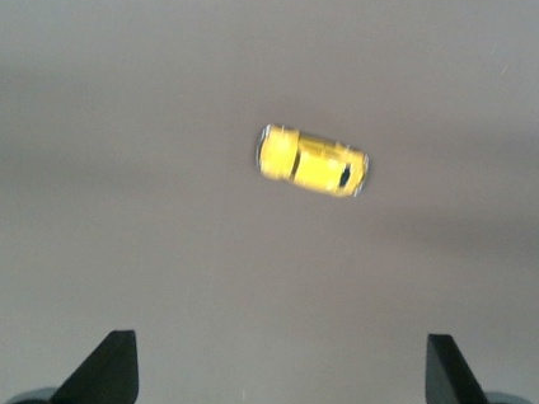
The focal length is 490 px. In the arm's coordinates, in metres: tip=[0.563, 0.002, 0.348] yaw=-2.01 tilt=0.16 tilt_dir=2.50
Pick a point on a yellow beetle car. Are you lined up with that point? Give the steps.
Yellow beetle car: at (305, 160)
Where the gripper would land: (315, 131)
Gap right in the image ≈ -0.008 m
Gap up in the image ≈ -0.023 m
Image right, in the arm's axes = (cos(yaw), sin(yaw)) = (cos(-2.01), sin(-2.01)) = (-0.425, -0.905)
Image up, in the arm's axes = (-sin(yaw), cos(yaw)) = (0.905, -0.425)
Move = gap right × image right + gap up × image up = -0.008 × (-0.425, -0.905) + (-0.023) × (0.905, -0.425) = (-0.017, 0.017) m
Goal = tip + move = (0.563, 0.002) + (-0.017, 0.017) = (0.546, 0.019) m
Distance to move = √((-0.017)² + 0.017²) = 0.024 m
Lined up (within 0.02 m)? 0.024 ≥ 0.02, so no
